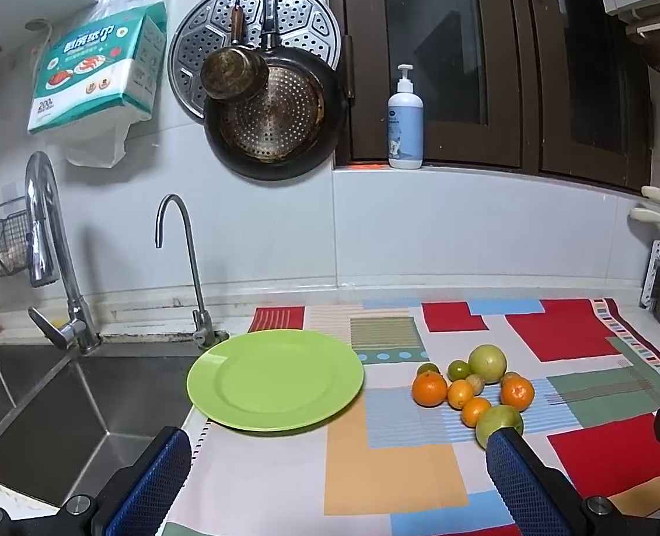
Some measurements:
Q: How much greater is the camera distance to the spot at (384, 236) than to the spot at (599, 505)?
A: by 56.4 centimeters
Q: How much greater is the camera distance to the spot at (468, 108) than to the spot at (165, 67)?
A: by 9.0 centimeters
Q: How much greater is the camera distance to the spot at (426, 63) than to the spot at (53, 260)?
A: by 22.4 centimeters
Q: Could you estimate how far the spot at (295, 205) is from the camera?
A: The depth is 60.2 centimeters.
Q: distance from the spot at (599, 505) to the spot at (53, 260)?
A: My estimate is 53.3 centimeters.
